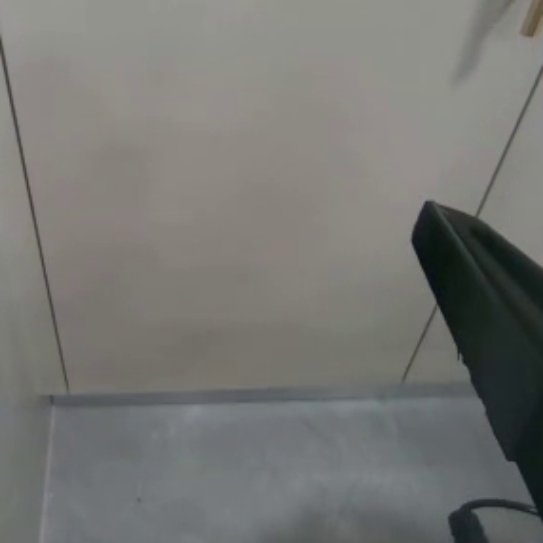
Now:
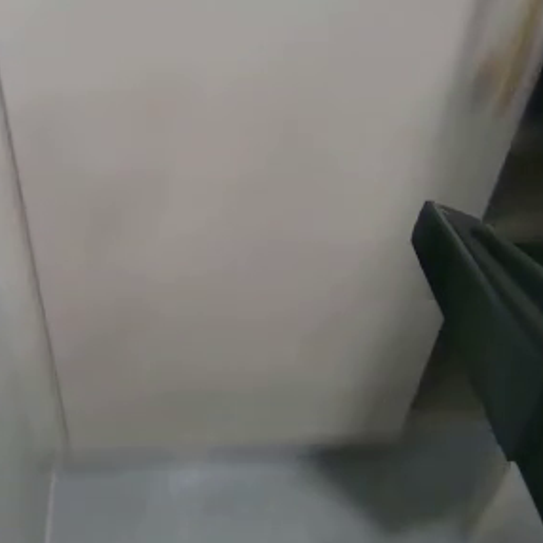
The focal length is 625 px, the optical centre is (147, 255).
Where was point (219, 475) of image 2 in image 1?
[220, 416]
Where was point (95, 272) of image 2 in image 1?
[95, 211]
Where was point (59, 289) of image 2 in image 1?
[58, 229]
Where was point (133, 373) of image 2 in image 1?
[135, 315]
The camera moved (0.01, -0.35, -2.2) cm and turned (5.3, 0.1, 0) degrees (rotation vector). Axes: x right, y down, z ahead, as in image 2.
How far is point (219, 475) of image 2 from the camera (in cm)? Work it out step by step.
Same point in image 1: (220, 416)
Lens distortion: small
Corrected for the turn = (220, 416) rotated by (-5.3, -0.1, 0) degrees = (221, 479)
Disparity in y = 479 − 475 = 4 px, too small to triangulate
Estimated depth ≈ 84.1 cm
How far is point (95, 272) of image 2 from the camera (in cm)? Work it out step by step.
Same point in image 1: (95, 211)
Lens distortion: small
Corrected for the turn = (95, 211) rotated by (-5.3, -0.1, 0) degrees = (94, 269)
Disparity in y = 269 − 272 = -3 px, too small to triangulate
Estimated depth ≈ 57.0 cm
